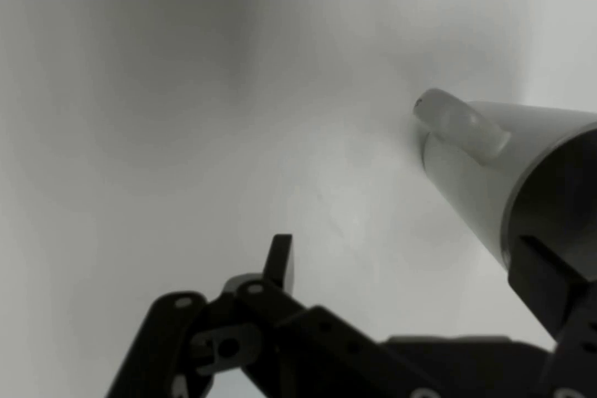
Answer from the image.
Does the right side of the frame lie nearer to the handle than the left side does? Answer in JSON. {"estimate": "yes"}
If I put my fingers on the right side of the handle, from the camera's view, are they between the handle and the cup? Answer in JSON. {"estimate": "yes"}
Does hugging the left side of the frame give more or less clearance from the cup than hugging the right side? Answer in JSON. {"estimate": "more"}
